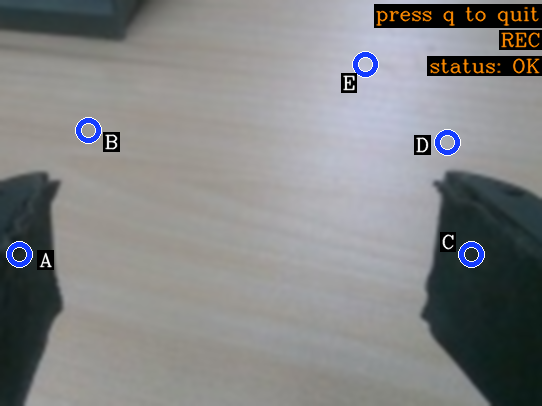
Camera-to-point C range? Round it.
The camera is 9 centimetres from point C.
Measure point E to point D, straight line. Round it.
Straight line: 7 centimetres.
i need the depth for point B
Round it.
The camera is 26 centimetres from point B.
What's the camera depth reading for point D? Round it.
Point D sits about 26 centimetres away.
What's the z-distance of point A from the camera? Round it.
Roughly 8 centimetres.
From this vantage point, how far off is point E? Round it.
31 centimetres.
